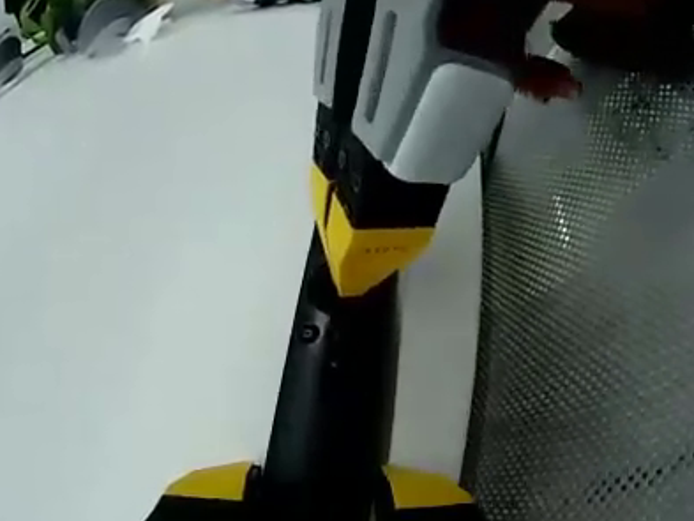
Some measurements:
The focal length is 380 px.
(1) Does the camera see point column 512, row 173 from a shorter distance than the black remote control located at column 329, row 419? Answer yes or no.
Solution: no
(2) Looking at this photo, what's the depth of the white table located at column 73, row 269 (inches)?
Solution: 6.6 inches
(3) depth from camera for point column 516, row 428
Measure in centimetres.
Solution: 12.5 centimetres
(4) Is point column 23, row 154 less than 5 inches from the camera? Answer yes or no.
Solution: no
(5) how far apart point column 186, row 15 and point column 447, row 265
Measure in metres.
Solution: 0.569 metres
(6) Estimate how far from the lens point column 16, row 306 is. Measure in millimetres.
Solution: 150 millimetres
